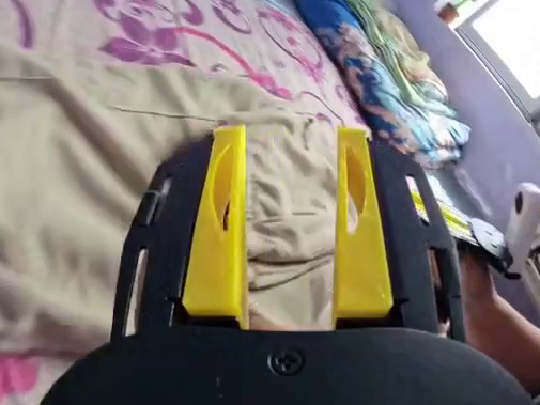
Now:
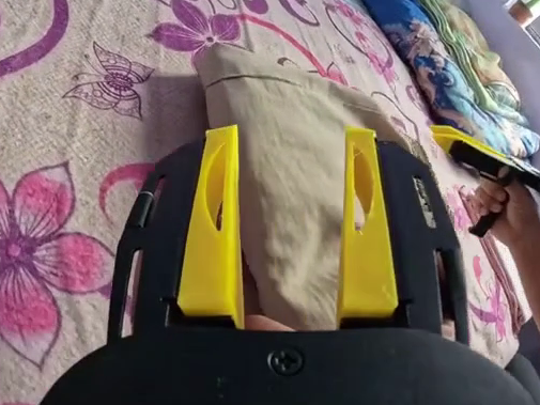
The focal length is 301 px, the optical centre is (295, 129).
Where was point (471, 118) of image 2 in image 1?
[396, 112]
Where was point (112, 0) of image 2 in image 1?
[69, 18]
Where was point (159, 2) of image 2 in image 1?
[108, 19]
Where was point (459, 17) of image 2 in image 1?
[388, 20]
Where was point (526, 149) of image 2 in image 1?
[454, 139]
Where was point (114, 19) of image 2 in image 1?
[72, 36]
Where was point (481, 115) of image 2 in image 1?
[407, 110]
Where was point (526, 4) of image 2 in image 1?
[454, 6]
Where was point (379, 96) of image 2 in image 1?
[307, 96]
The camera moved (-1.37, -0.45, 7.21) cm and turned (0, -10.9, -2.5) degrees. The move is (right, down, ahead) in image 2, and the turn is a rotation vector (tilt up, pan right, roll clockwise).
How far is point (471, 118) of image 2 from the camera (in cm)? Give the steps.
Match in image 1: (396, 112)
Lens distortion: too large to triangulate
Estimated depth ≈ 84.3 cm
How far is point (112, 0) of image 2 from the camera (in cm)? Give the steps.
Match in image 1: (69, 18)
Lens distortion: too large to triangulate
Estimated depth ≈ 31.3 cm
